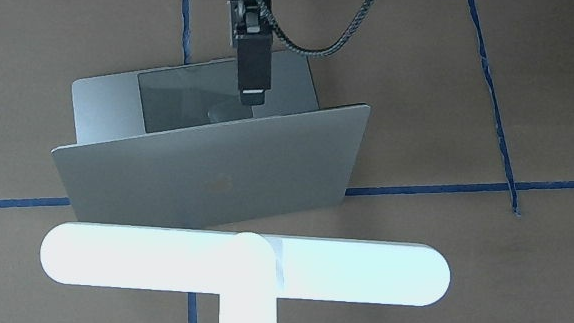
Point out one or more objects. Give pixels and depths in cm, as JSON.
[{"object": "grey laptop", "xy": [234, 141], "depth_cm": 66.4}]
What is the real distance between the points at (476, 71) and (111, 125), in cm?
48.6
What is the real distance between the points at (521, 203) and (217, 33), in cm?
44.2
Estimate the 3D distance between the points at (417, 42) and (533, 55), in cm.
15.8
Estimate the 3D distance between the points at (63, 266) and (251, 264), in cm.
12.6
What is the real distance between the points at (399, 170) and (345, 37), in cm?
19.5
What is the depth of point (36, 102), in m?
0.878
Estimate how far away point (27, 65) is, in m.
0.897
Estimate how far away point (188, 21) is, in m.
0.932
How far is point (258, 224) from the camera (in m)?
0.824
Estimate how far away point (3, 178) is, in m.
0.840
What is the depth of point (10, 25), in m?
0.922
